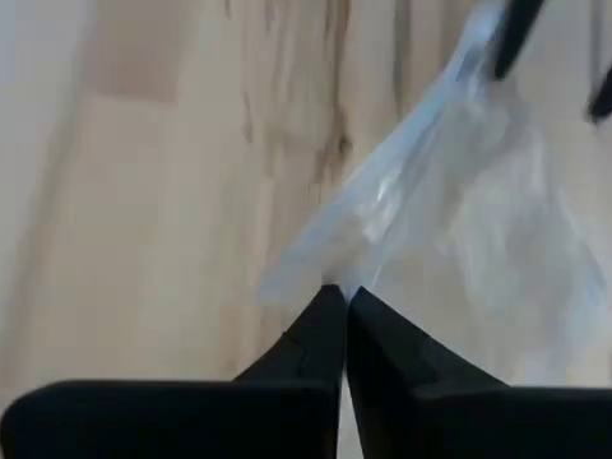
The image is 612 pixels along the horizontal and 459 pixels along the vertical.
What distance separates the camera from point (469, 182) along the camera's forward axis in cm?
20.6

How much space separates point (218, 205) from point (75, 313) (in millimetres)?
75

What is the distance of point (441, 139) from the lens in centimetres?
20.9

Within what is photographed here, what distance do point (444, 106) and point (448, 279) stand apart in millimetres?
90

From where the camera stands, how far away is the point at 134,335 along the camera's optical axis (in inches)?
6.83

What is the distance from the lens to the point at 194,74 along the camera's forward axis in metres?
0.203

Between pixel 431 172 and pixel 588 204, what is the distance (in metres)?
0.084

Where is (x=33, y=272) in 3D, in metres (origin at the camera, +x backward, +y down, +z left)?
(-0.175, 0.018, 0.117)

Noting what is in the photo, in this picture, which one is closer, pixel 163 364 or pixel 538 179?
pixel 163 364

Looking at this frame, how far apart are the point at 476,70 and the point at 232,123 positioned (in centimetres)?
13.2

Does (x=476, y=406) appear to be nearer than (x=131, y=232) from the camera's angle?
Yes

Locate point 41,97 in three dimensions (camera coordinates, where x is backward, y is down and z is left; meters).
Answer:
(-0.192, -0.062, 0.124)

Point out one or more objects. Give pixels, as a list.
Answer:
- crumpled clear plastic bag (468, 230)

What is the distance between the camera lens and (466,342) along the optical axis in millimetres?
188

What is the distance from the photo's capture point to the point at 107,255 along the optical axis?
0.179 meters

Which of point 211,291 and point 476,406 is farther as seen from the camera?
point 211,291

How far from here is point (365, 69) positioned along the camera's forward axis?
21.3cm

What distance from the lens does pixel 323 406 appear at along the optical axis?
34 mm
